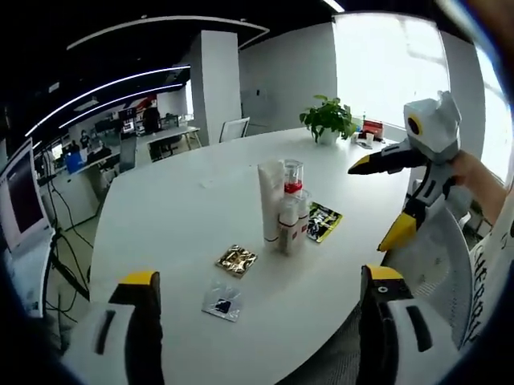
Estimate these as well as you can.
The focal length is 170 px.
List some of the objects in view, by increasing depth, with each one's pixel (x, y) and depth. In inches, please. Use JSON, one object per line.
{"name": "clear plastic packet", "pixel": [222, 300], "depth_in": 9.3}
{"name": "white squeeze tube", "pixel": [271, 173], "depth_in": 10.0}
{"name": "small white bottle", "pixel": [288, 218], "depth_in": 10.6}
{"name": "small white bottle", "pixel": [303, 198], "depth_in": 11.0}
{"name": "clear bottle", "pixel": [294, 169], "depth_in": 11.3}
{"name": "gold foil packet", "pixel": [237, 261], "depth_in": 12.2}
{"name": "black yellow packet", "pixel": [323, 220], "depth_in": 15.6}
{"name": "green potted plant", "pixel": [328, 122], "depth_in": 36.9}
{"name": "red box", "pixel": [375, 127], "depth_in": 51.6}
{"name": "white chair", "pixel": [237, 128], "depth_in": 56.5}
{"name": "computer monitor", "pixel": [130, 113], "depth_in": 132.0}
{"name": "computer monitor", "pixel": [128, 127], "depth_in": 134.2}

